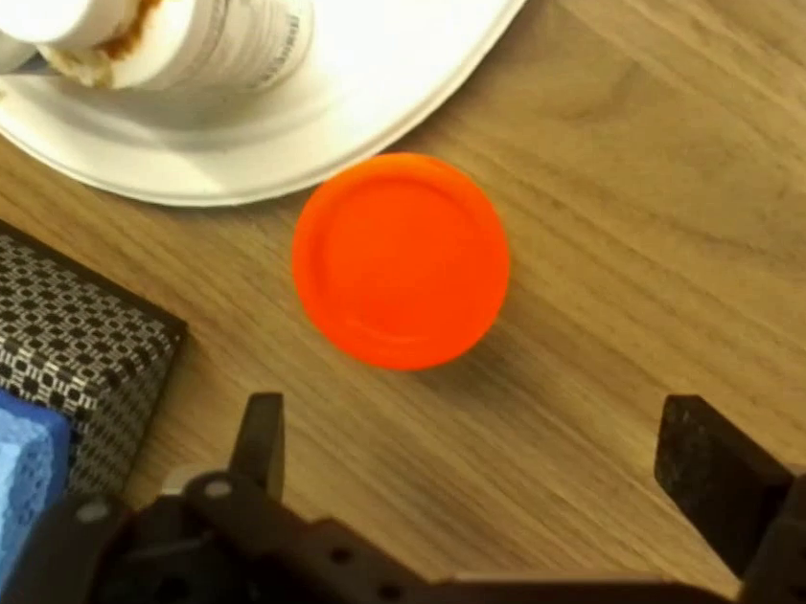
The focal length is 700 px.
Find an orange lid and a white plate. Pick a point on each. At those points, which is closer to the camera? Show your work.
Orange lid: pixel (400, 249), depth ≈ 16.7 cm
White plate: pixel (166, 148), depth ≈ 21.1 cm
Depths: 16.7 < 21.1
Closer to the camera: orange lid
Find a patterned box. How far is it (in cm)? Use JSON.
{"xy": [51, 330], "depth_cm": 20.5}
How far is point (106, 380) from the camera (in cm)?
19.8
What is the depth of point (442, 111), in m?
0.203
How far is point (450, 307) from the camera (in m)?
0.167
